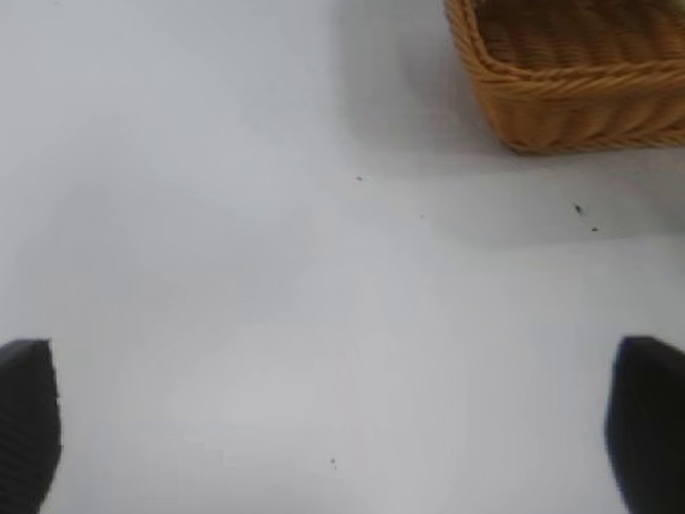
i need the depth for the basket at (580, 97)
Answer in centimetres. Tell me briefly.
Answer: Around 36.8cm.
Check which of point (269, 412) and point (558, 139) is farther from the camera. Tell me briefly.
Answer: Point (558, 139) is deeper.
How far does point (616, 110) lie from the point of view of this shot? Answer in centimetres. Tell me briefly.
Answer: 39.2cm or so.
